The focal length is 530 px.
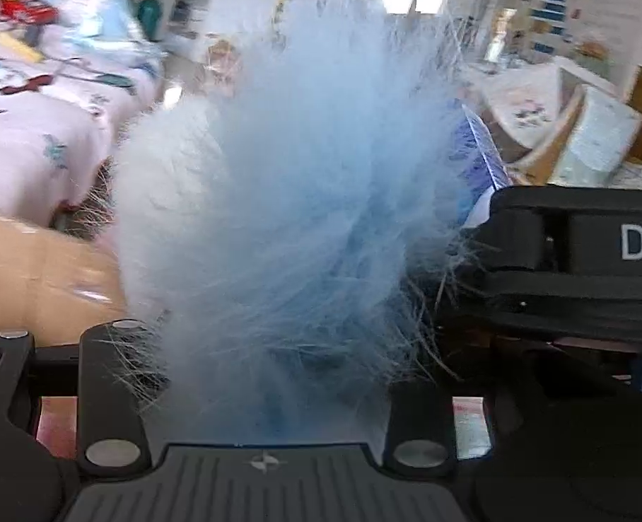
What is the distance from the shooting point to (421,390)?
83 millimetres

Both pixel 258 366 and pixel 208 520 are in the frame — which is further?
pixel 258 366

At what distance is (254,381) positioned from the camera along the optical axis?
8.7cm

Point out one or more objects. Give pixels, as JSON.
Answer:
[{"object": "fluffy blue pompom", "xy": [300, 213]}]

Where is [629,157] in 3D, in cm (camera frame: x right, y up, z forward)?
(124.9, 35.8, 183.1)

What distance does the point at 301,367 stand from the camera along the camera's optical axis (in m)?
0.087

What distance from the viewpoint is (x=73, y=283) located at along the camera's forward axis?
11.47 inches

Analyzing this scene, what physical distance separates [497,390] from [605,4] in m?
2.730

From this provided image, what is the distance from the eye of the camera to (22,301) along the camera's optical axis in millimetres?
290

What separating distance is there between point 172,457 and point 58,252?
0.849 ft

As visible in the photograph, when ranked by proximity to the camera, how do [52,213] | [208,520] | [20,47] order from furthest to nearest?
[20,47]
[52,213]
[208,520]

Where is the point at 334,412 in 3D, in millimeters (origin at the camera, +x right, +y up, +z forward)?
(3, -26, 88)

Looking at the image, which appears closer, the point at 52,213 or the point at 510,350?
the point at 510,350

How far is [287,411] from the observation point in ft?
0.288

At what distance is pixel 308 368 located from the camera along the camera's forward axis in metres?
0.087

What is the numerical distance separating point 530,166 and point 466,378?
6.506 feet

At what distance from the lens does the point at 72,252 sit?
28.4cm
